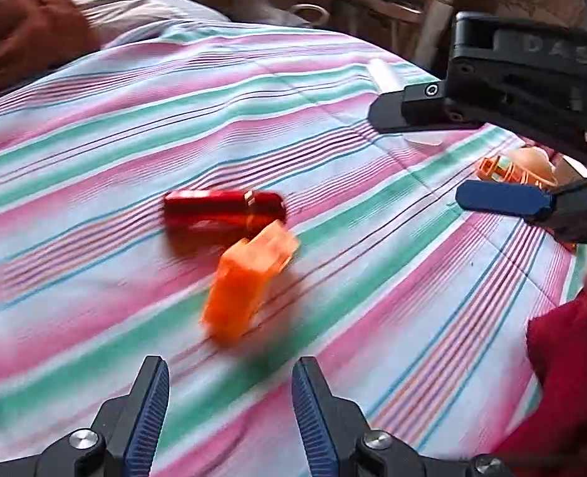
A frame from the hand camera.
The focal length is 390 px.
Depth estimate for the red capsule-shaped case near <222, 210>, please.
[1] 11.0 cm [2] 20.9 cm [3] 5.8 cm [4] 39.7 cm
2
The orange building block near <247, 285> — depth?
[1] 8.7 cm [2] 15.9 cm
2
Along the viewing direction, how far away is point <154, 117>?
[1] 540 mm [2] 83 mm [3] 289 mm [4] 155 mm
3
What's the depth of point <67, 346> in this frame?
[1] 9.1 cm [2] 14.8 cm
2
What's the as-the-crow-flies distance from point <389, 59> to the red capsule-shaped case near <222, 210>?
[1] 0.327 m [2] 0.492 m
2
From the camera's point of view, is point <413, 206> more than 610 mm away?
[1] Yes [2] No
2
